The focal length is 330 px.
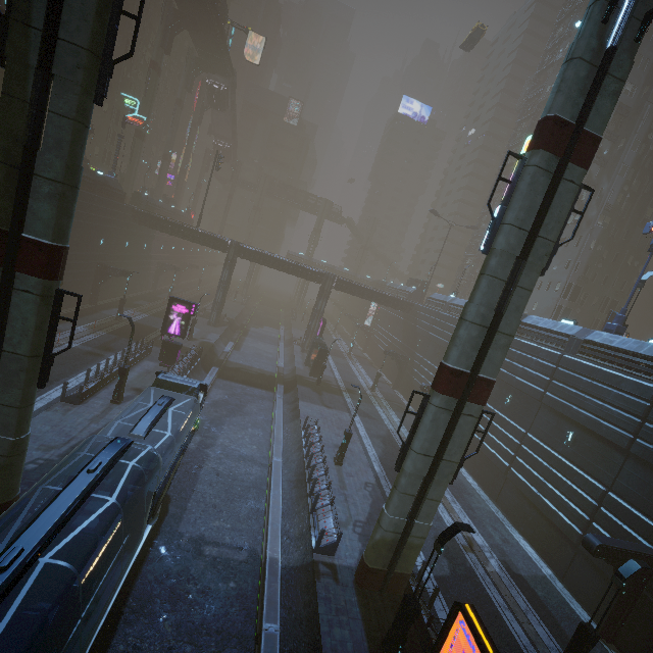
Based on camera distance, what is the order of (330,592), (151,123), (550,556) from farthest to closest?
1. (151,123)
2. (550,556)
3. (330,592)

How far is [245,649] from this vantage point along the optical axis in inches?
446

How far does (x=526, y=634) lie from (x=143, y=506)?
17.1 m

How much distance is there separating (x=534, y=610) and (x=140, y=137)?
61570 mm

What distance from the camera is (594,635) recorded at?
1223 cm

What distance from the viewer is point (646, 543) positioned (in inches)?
599

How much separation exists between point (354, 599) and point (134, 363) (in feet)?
74.4

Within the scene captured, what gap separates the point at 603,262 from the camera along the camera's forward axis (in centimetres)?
4281

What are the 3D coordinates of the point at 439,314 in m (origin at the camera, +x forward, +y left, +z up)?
(39.88, -13.77, 1.43)

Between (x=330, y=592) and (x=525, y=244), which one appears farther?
(x=330, y=592)

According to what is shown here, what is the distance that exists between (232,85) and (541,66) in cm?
5378

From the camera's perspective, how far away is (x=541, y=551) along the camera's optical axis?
1989 centimetres

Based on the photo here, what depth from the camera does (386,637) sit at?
11.6 meters

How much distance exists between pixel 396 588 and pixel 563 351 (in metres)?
18.7

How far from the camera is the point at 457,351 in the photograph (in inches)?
474

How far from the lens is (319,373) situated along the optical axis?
117 ft

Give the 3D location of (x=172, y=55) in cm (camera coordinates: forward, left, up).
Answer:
(6131, 2884, 5087)

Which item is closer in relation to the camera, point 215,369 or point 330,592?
point 330,592

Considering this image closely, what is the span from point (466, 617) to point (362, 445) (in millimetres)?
17855

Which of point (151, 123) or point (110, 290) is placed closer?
point (110, 290)

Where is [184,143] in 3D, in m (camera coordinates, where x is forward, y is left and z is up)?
(75.81, 33.05, 42.53)

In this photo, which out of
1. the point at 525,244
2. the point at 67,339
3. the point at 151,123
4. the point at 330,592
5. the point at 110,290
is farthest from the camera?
the point at 151,123

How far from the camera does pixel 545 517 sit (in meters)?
20.2
